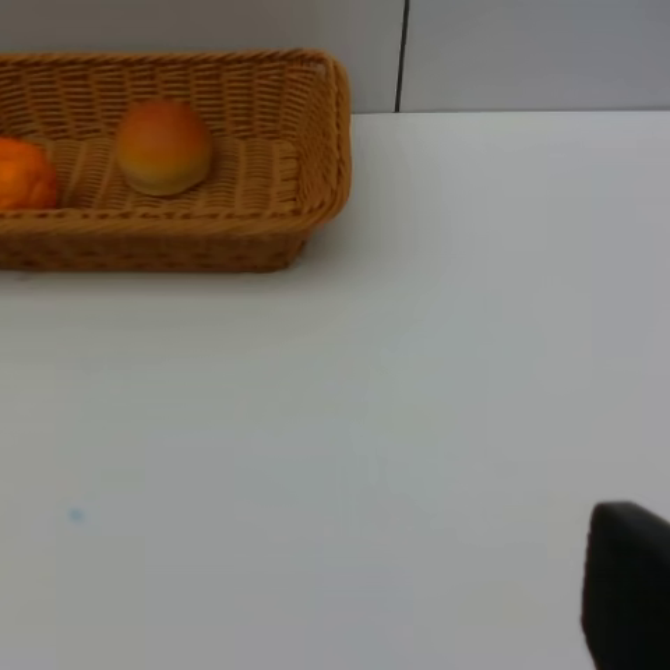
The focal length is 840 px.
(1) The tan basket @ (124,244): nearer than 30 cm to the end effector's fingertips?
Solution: Nope
